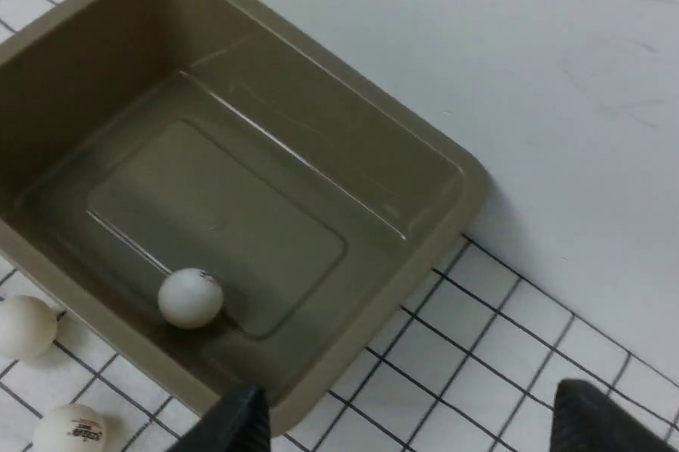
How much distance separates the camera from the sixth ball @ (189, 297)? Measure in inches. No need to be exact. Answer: around 17in
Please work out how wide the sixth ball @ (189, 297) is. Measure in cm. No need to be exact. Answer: around 4cm
